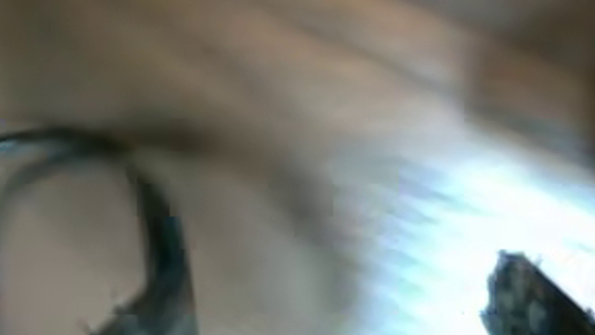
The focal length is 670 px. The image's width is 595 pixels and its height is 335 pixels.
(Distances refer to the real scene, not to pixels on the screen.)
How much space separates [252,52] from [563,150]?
7.1cm

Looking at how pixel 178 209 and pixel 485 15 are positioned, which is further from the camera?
pixel 178 209

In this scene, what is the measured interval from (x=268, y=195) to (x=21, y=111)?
0.101 metres

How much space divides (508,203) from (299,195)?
4.8 centimetres

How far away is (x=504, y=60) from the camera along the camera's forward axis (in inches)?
4.50

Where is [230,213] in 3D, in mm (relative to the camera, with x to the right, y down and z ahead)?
(-16, 11, 167)

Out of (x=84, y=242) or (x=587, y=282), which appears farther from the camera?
(x=84, y=242)

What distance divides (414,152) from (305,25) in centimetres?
3.5

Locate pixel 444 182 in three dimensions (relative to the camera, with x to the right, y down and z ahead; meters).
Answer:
(0.029, 0.003, 0.128)

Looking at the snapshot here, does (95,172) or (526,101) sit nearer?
(526,101)

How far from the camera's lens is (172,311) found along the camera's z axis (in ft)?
0.263

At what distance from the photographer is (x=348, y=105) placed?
0.450 ft

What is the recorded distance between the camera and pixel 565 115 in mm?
110

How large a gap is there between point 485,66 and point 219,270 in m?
0.090

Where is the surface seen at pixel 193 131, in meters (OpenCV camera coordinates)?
(-0.026, -0.009, 0.167)

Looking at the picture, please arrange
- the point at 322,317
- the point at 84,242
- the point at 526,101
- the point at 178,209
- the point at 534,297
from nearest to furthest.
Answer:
the point at 534,297, the point at 526,101, the point at 322,317, the point at 178,209, the point at 84,242

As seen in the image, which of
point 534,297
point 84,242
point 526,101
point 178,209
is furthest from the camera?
point 84,242

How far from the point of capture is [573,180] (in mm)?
113

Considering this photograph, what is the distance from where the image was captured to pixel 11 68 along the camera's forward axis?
0.691 ft

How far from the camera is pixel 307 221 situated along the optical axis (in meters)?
0.152

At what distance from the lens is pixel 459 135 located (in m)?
0.124

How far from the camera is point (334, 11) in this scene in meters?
0.133
